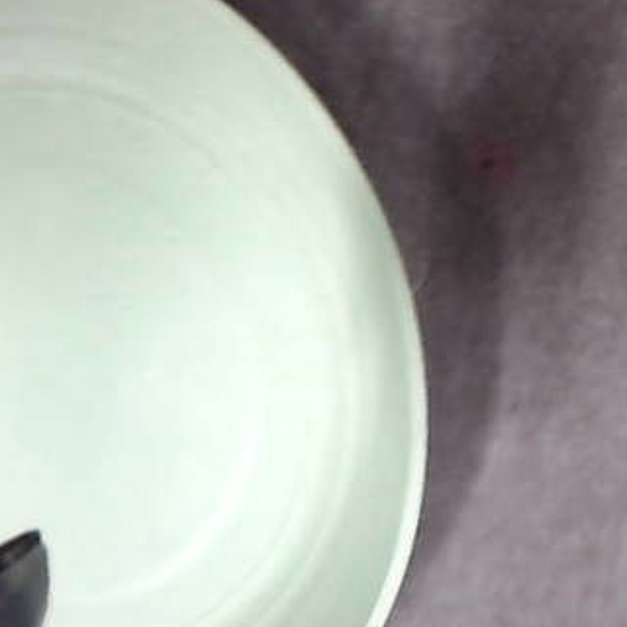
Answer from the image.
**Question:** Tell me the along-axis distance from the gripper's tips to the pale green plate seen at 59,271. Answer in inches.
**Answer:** That'd be 3.9 in.

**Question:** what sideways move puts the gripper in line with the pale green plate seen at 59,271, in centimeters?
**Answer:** Maybe 7.2 cm left.

